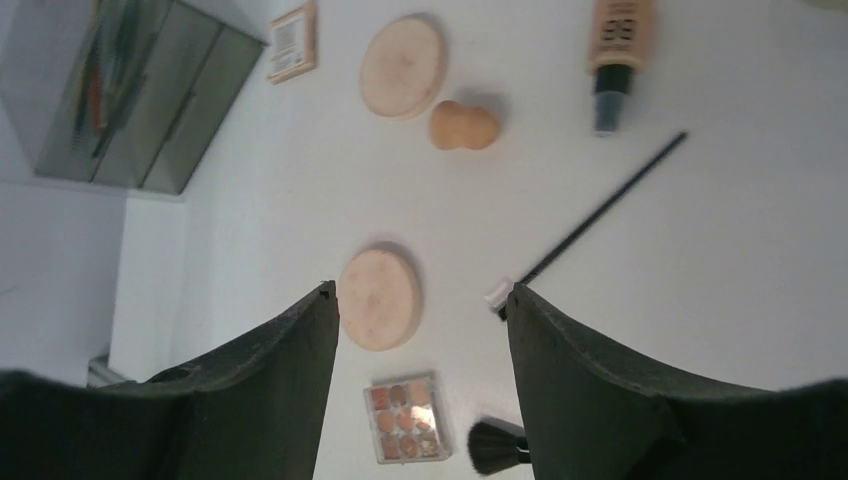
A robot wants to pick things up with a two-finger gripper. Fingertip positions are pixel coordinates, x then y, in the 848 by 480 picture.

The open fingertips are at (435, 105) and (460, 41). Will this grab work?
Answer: No

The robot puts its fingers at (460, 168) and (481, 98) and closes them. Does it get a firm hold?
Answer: Yes

